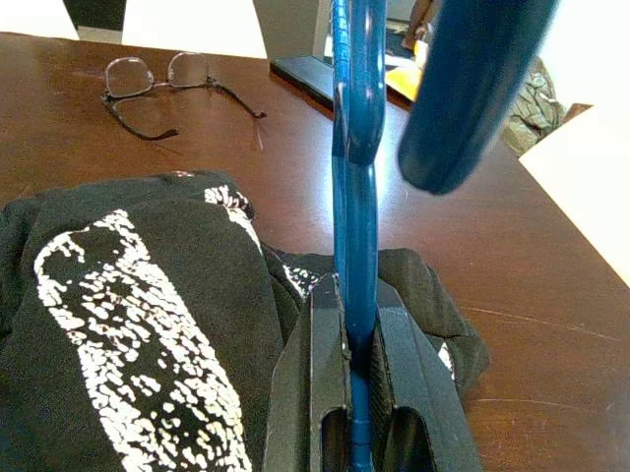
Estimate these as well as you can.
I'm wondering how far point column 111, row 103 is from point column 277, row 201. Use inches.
9.4 in.
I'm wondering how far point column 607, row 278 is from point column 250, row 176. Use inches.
12.4 in.
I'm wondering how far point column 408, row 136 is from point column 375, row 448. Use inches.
2.3 in.
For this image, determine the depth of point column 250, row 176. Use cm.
35.9 cm.
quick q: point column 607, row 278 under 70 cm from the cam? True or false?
True.
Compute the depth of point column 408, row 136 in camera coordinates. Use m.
0.075 m.
